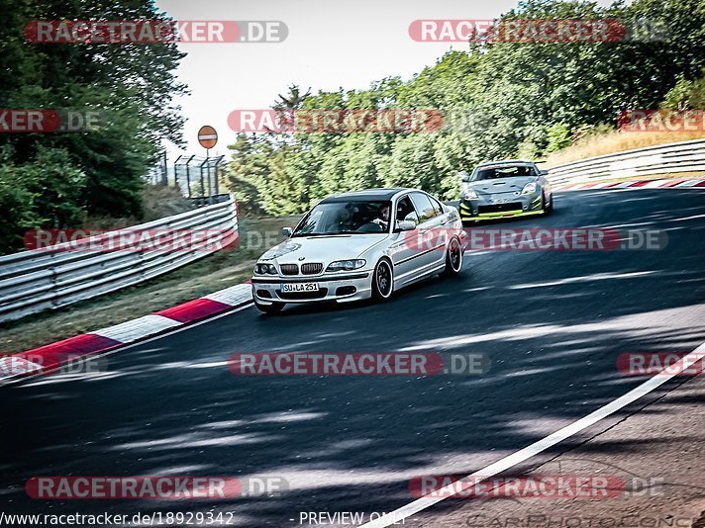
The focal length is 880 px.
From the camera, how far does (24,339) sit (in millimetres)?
12873

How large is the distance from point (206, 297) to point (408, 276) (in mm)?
3721

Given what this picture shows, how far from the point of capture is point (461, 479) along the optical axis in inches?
213

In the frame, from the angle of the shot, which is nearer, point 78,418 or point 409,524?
point 409,524

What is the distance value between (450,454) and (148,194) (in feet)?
82.8

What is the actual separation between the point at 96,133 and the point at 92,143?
0.31 metres

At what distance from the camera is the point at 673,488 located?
4.95 meters

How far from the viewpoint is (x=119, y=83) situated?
99.7 feet

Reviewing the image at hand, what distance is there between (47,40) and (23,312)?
11906mm

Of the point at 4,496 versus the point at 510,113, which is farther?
the point at 510,113

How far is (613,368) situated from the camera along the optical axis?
25.1ft

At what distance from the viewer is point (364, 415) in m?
7.02

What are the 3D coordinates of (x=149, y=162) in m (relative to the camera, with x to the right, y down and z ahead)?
(-5.57, -2.78, 24.05)

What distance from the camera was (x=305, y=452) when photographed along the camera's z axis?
244 inches

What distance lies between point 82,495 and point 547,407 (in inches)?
134

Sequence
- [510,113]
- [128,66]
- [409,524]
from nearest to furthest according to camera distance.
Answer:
[409,524] → [128,66] → [510,113]

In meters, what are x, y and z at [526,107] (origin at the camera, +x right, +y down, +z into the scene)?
(11.49, -10.38, 58.11)

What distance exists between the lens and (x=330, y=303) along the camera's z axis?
1297 cm

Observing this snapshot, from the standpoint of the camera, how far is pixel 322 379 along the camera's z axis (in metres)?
8.45

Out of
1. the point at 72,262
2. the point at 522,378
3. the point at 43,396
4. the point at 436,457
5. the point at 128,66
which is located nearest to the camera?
the point at 436,457

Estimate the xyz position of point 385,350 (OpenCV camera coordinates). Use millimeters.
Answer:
(348, 910, 9226)

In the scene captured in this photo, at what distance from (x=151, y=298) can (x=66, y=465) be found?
30.0 ft

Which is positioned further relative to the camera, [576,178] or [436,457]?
[576,178]
